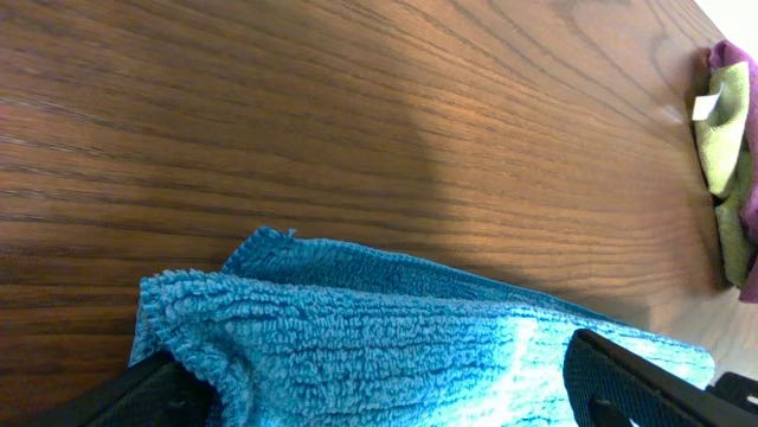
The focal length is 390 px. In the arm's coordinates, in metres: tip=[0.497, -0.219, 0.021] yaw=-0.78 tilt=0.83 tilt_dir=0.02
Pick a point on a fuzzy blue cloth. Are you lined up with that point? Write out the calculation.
Fuzzy blue cloth: at (338, 332)
Spot straight below the gripper: (361, 344)
Gap right in the picture ≈ -0.007 m
Gap up in the picture ≈ 0.004 m
Picture right, in the arm's axes = (cos(yaw), sin(yaw)) = (cos(-0.78), sin(-0.78)) = (0.711, -0.703)
Picture up, in the arm's axes = (-sin(yaw), cos(yaw)) = (0.703, 0.711)
Move = gap right × picture right + gap up × picture up = -0.007 × (0.711, -0.703) + 0.004 × (0.703, 0.711) = (-0.002, 0.008) m
Goal = tip + move = (0.497, -0.219) + (-0.002, 0.008) = (0.495, -0.211) m
Length of the move = √((-0.002)² + 0.008²) = 0.008 m
Lined up (within 0.02 m)? 0.008 < 0.02, so yes
